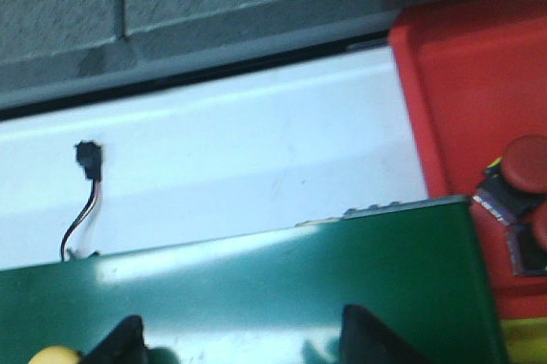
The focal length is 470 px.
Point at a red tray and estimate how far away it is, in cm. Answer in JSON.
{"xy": [471, 57], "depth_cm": 39.0}
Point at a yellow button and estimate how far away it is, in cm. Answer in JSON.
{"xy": [61, 362], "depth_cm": 27.3}
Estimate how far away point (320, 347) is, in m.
0.293
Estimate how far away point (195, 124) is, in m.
0.438
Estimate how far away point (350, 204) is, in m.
0.381
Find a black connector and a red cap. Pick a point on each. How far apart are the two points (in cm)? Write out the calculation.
Black connector: pixel (89, 157), depth ≈ 44.1 cm
Red cap: pixel (524, 158), depth ≈ 28.6 cm
Offset in the image plane ≈ 31.2 cm
Depth offset = 44.1 - 28.6 = 15.5 cm
Total distance = √(offset in the image plane² + depth offset²) = √(31.2² + 15.5²) = 34.8 cm
